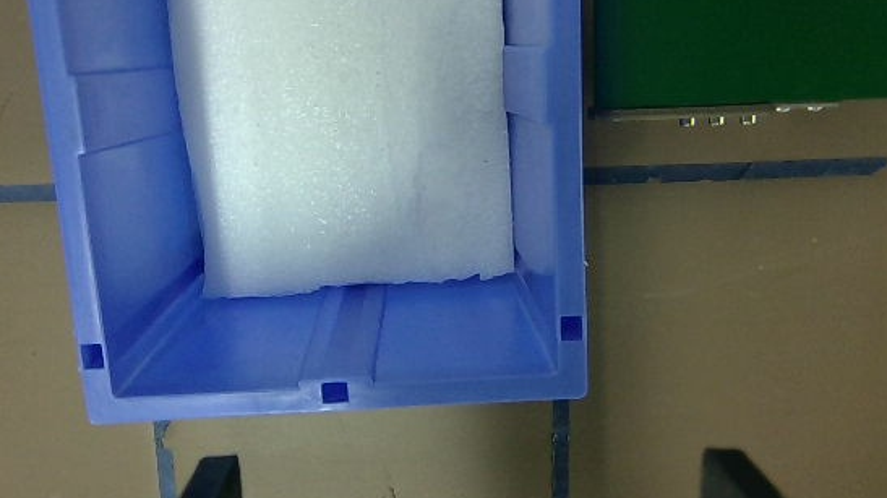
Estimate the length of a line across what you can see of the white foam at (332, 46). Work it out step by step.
True size ≈ 16.6 cm
Opposite edges: (174, 53), (501, 39)
Size in pixels = √((501 - 174)² + (53 - 39)²) = 327 px
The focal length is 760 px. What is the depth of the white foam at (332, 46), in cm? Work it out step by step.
Distance from the camera = focal length · true size / size in pixels = 760 · 16.6 / 327 = 38.6 cm
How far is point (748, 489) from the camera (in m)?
0.122
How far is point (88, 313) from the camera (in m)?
0.309
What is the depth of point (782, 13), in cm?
34.3
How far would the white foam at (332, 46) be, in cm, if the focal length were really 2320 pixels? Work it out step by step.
Distance from the camera = focal length · true size / size in pixels = 2320 · 16.6 / 327 = 117.8 cm
